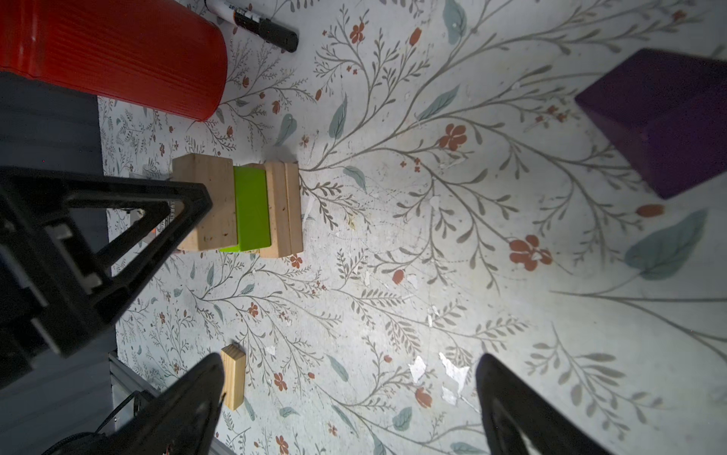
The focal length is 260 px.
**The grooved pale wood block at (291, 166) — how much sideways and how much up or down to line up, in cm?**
left 4.9 cm, up 2.7 cm

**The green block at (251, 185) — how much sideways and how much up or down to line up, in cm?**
left 7.5 cm, up 2.1 cm

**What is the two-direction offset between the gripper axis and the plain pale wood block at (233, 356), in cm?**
left 12.9 cm, down 16.8 cm

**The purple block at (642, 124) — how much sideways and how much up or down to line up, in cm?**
right 11.1 cm, up 7.5 cm

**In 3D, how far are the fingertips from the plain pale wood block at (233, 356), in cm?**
25.0 cm

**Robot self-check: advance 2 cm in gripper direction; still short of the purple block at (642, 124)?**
yes

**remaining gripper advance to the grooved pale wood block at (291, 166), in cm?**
16.0 cm

